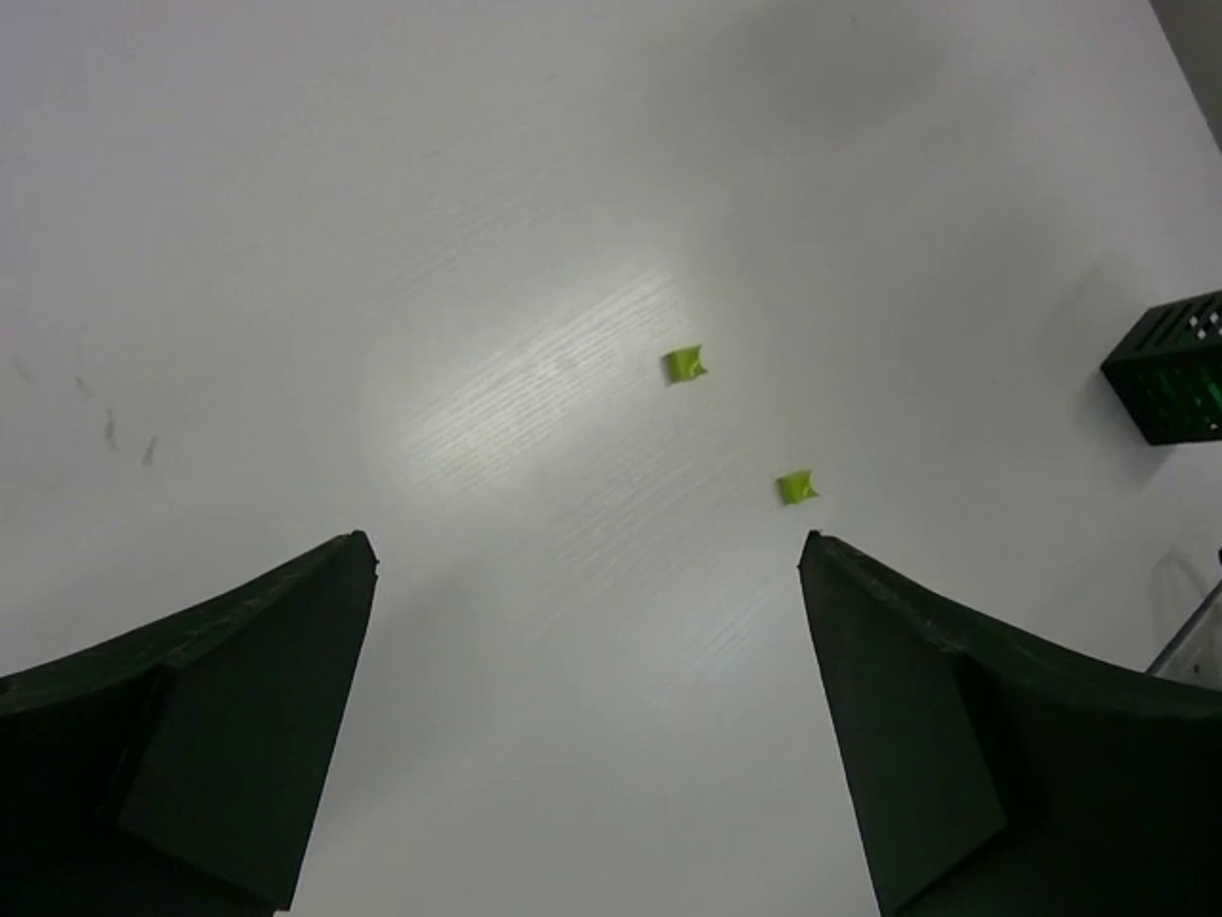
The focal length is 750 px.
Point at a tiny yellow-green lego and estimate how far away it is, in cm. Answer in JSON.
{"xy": [795, 488], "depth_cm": 42.3}
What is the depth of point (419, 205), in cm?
36.4
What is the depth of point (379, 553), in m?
0.347
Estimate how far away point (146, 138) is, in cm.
32.4
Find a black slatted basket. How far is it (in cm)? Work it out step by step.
Location: (1165, 371)
Edges: (1161, 306), (1161, 444)
Size in the image = 444 - 306 = 138 px
Real size ≈ 9.7 cm
Depth = focal length · real size / size in the image = 750 · 9.7 / 138 = 52.7 cm
